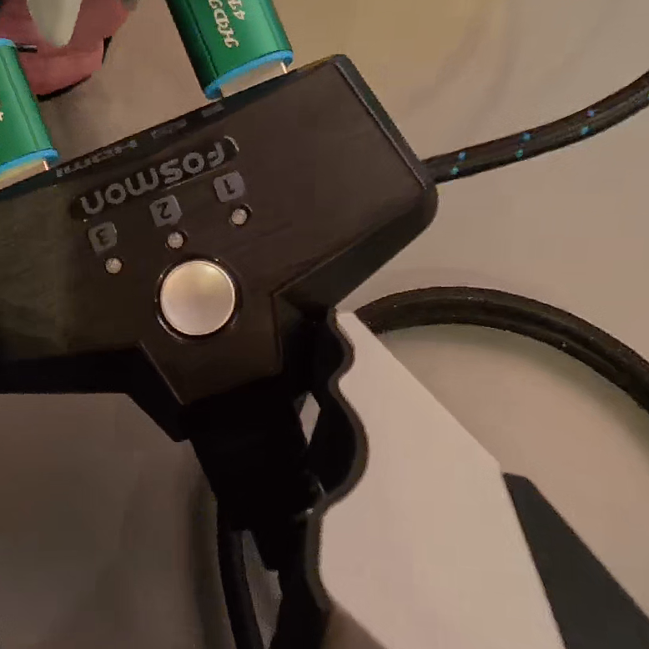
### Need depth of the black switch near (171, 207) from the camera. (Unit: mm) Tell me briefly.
130 mm.

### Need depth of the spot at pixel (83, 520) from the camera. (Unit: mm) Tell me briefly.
183 mm.

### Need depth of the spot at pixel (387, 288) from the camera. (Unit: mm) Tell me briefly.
249 mm.

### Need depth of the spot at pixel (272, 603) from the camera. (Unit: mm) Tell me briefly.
186 mm.

